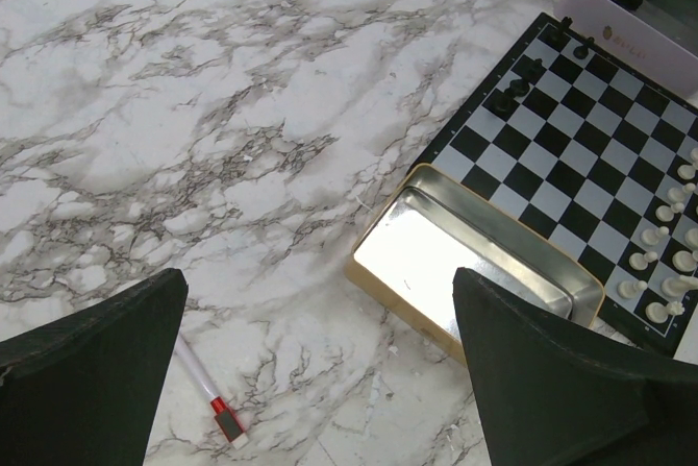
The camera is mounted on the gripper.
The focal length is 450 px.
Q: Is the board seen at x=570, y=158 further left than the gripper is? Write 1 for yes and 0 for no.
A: 0
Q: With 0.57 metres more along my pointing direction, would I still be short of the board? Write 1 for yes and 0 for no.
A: 0
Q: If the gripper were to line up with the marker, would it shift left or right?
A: Left.
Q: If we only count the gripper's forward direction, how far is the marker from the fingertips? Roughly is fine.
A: About 0.02 metres.
